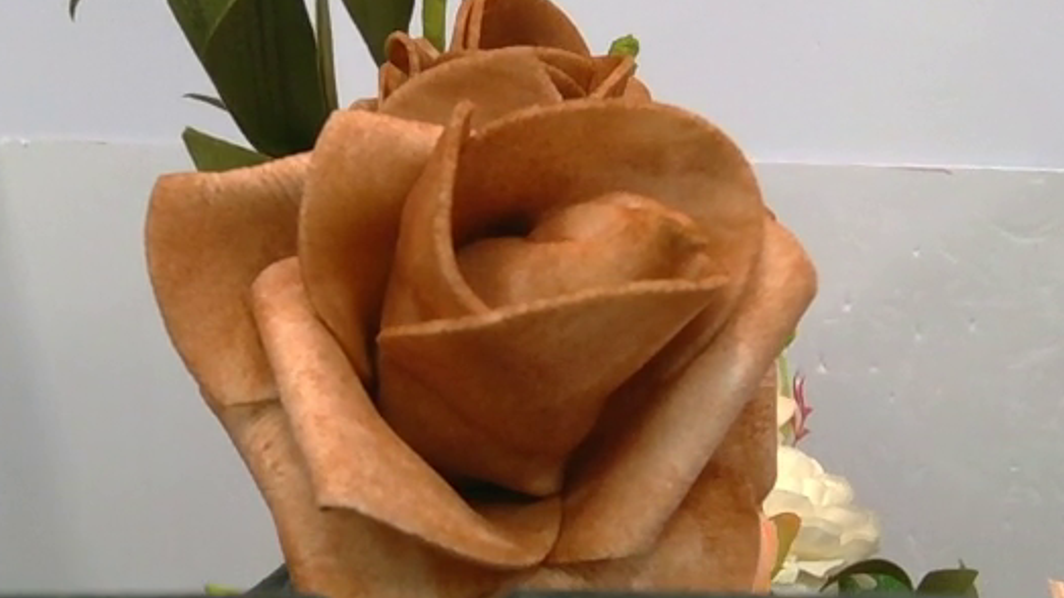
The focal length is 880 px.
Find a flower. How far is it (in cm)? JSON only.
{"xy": [483, 295], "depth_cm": 7.2}
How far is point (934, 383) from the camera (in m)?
0.47
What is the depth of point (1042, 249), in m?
0.44
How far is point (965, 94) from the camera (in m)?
0.45
